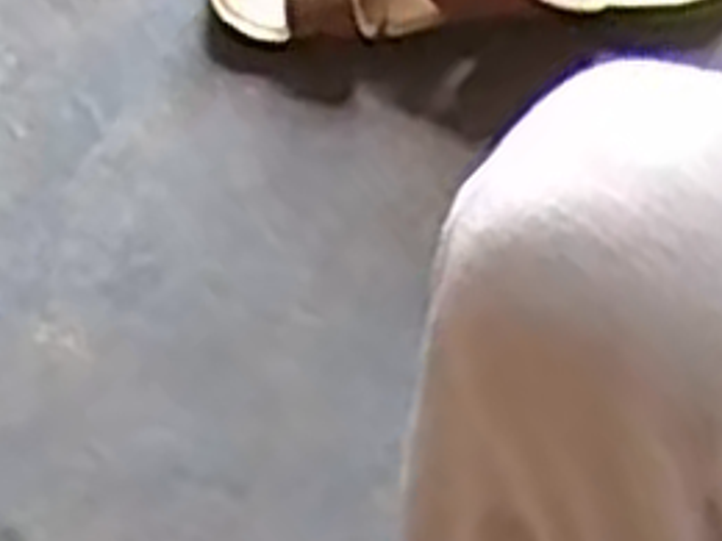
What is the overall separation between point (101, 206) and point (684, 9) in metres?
0.292

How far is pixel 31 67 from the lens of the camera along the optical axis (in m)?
0.928

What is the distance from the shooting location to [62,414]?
2.846ft

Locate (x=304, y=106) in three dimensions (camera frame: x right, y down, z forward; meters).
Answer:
(-0.027, -0.079, 0.915)

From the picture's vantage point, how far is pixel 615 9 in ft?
2.934

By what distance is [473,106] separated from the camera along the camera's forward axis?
0.909m

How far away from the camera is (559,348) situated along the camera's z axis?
380 millimetres

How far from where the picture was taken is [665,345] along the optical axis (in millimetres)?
369

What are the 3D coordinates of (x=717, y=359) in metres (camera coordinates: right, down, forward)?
(0.069, 0.017, 0.366)

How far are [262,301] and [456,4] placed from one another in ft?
0.532

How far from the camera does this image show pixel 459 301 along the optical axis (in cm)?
39.8

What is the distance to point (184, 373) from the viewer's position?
866 millimetres

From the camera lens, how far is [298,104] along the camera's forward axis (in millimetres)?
914

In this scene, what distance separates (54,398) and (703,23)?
0.353 m

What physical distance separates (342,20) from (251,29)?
0.050 metres

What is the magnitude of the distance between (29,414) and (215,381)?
0.280 ft

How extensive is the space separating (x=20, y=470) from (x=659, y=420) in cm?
53.7

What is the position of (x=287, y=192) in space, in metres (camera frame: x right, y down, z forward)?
(-0.034, -0.036, 0.895)
